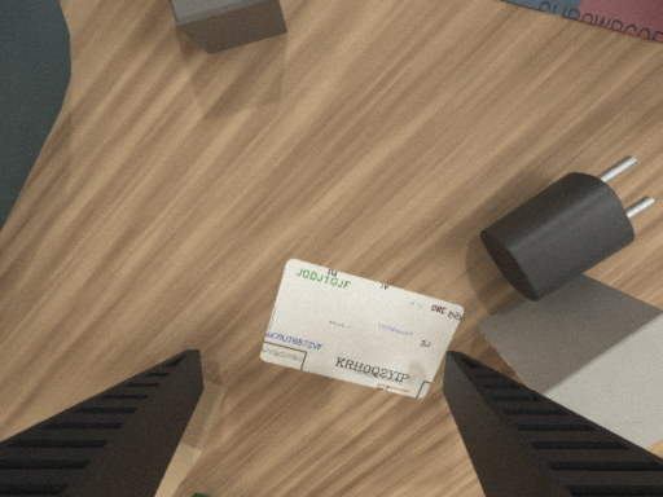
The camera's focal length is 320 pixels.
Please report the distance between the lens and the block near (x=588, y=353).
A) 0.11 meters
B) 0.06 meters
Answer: A)
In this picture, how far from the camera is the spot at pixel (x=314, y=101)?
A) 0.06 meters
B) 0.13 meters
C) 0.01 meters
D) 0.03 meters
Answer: B)
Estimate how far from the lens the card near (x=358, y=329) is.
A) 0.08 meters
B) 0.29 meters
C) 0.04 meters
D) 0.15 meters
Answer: D)
